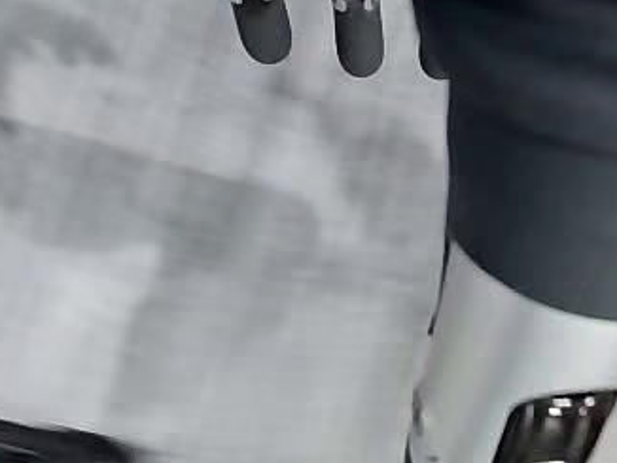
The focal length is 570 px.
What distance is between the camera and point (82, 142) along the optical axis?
0.53 meters

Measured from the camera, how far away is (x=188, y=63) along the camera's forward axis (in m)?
0.54

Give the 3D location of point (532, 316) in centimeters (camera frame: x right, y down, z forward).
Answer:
(2.8, 1.1, 6.8)

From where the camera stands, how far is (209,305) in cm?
52.8

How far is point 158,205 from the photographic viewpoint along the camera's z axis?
52.6cm

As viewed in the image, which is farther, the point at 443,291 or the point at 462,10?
the point at 443,291

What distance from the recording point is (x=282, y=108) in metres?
0.54

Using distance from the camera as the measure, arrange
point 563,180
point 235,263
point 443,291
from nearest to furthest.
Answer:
point 563,180 → point 443,291 → point 235,263

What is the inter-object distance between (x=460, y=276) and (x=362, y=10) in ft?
0.38

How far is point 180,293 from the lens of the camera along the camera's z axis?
0.53 meters

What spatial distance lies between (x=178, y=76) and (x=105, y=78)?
2.28 inches

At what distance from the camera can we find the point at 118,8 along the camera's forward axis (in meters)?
0.54

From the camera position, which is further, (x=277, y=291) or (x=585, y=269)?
(x=277, y=291)

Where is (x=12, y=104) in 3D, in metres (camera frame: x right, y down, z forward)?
(-0.233, -0.104, 0.522)

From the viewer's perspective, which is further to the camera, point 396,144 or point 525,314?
point 396,144

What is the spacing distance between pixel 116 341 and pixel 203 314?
0.223ft

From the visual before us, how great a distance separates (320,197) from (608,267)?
0.48 meters

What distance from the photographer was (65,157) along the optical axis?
0.52 meters

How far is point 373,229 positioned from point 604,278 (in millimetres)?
491

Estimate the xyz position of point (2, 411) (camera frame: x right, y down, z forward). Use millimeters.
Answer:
(-225, 135, 501)

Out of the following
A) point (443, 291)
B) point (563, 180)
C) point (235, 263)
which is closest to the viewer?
point (563, 180)

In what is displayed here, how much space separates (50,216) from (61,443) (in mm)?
179

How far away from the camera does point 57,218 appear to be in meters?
0.52
